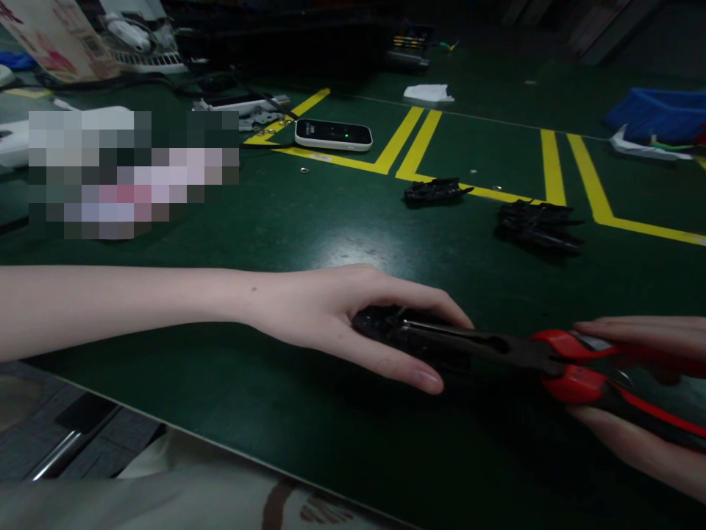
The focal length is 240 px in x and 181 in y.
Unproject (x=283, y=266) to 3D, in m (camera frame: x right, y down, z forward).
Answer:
(-0.058, 0.002, 0.190)

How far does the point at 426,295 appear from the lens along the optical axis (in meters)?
0.13

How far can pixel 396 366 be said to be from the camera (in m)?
0.11

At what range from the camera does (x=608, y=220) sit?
0.28 m

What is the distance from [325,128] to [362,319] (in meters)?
0.33

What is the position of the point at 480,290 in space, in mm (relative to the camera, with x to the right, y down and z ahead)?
(101, 28, 202)

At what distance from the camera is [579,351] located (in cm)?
12.0

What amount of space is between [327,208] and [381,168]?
114mm

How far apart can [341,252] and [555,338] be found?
0.483ft

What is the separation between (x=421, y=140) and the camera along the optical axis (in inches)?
13.85

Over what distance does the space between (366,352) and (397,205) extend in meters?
0.20

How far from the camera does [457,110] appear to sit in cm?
44.5

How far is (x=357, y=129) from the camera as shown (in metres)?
0.31

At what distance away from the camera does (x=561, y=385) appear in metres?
0.11

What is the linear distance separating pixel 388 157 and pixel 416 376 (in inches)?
12.82

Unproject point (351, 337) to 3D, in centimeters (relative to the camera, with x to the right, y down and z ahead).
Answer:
(-0.1, 4.8, 11.6)

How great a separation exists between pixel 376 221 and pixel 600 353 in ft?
0.60

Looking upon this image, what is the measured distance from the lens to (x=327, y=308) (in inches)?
4.72
